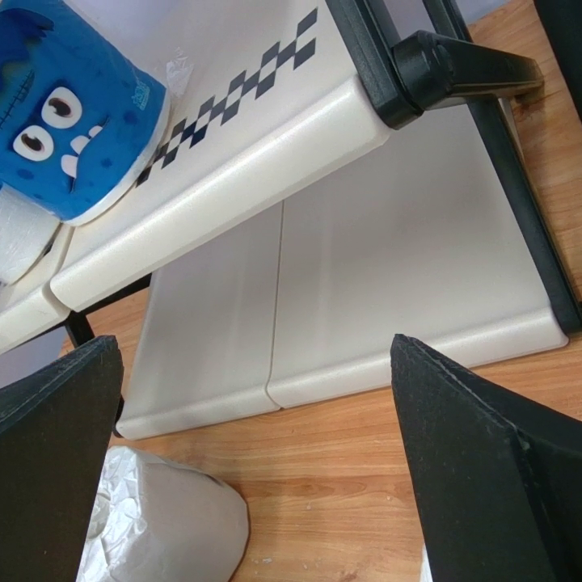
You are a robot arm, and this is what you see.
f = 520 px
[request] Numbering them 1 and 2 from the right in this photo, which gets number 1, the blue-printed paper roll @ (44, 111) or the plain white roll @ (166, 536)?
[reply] The plain white roll
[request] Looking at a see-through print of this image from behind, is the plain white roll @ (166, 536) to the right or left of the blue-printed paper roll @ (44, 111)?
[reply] Left
